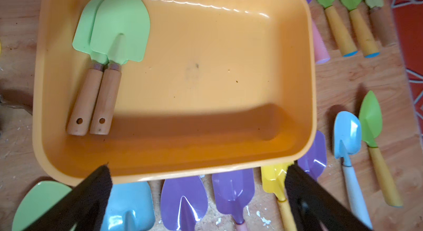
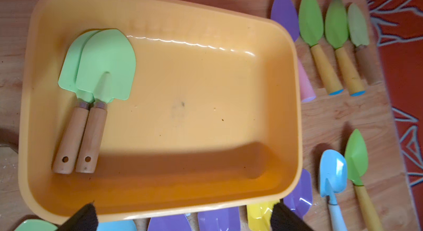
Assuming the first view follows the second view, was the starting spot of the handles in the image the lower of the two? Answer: yes
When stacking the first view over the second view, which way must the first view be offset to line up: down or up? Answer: down
